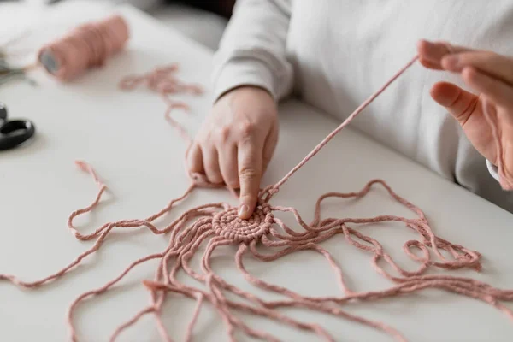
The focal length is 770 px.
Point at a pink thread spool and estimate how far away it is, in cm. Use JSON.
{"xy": [84, 48], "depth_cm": 105.2}
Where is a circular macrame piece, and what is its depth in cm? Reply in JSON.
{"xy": [243, 227], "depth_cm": 77.6}
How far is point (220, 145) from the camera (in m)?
0.842
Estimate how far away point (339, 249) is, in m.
0.763
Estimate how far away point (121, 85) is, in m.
1.039
